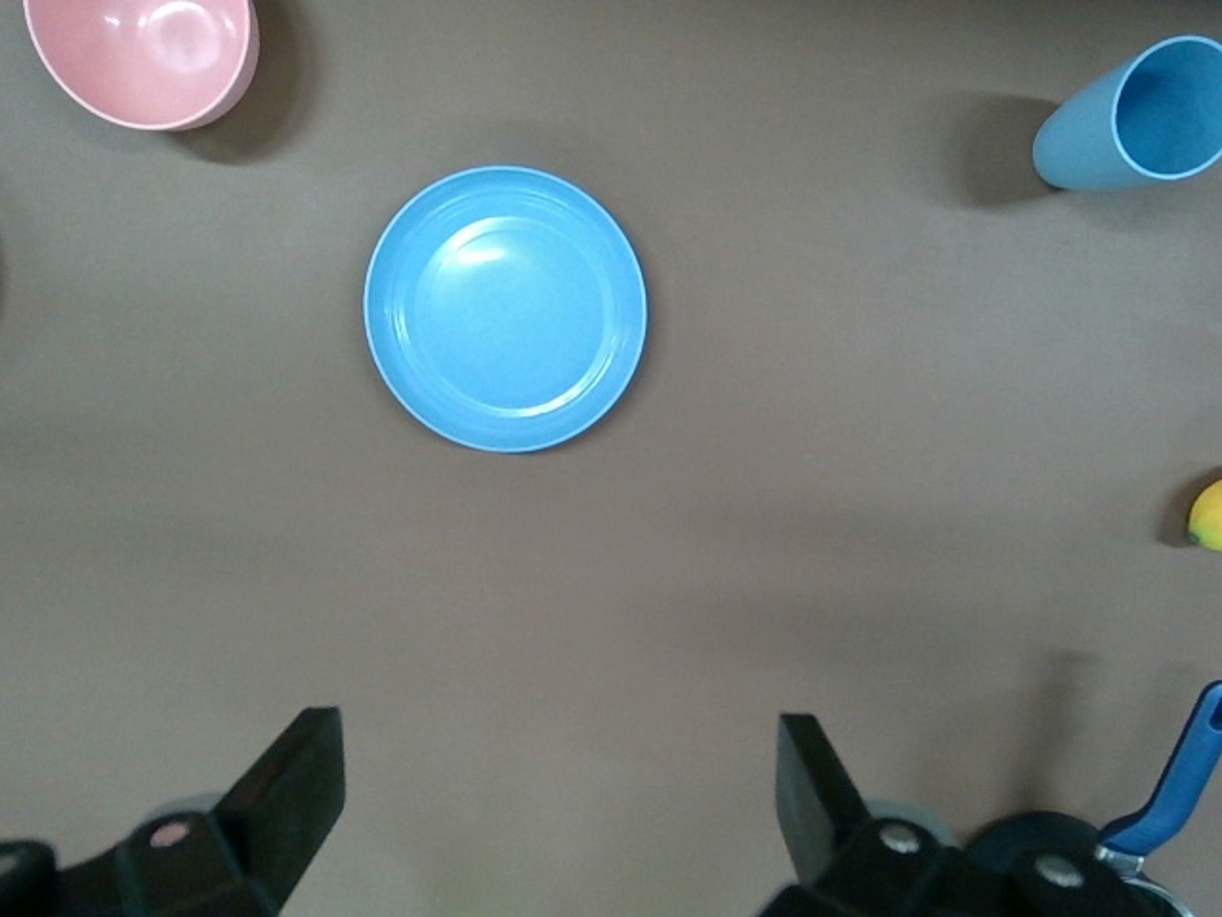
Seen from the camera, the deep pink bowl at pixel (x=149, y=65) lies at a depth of 49.5 cm.
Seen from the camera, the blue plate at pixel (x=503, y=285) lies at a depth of 53.4 cm.
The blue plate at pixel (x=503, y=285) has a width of 19.8 cm.
